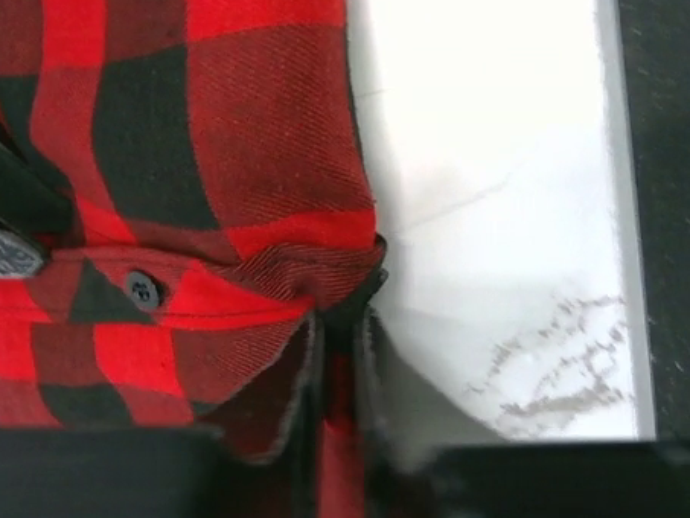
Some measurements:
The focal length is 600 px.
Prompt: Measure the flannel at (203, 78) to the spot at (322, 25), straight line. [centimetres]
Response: 3.3

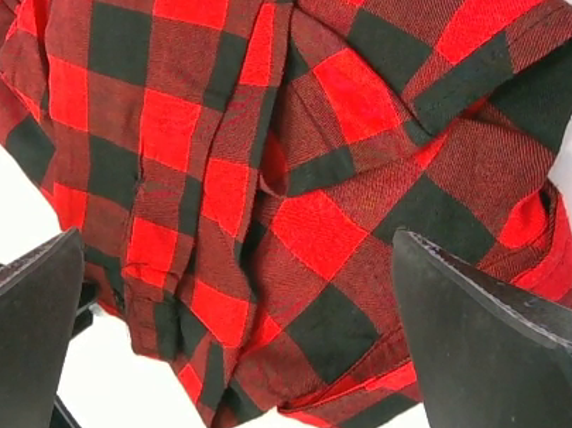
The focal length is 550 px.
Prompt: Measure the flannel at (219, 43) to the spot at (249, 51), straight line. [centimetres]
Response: 1.7

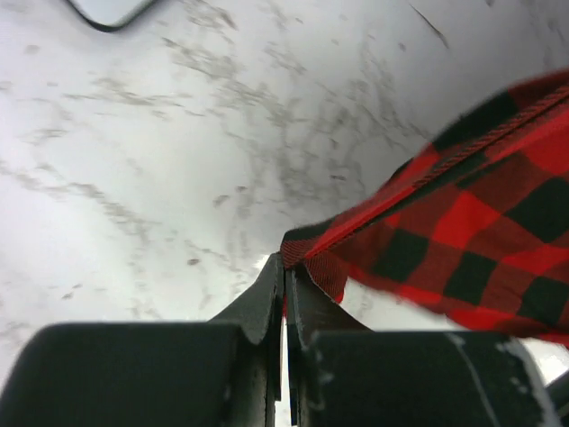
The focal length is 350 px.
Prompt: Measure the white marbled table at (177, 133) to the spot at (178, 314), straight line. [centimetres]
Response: 16.6

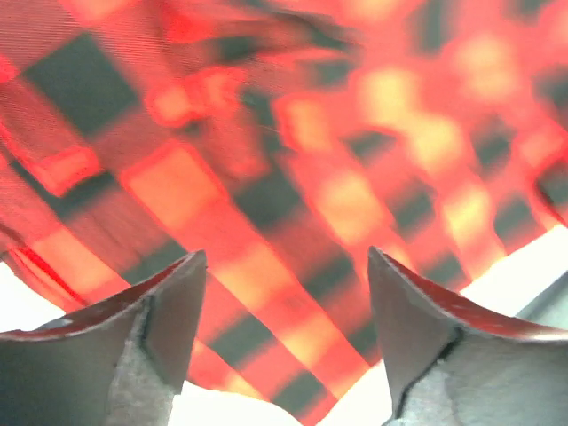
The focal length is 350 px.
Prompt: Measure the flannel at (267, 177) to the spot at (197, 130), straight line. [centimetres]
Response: 5.0

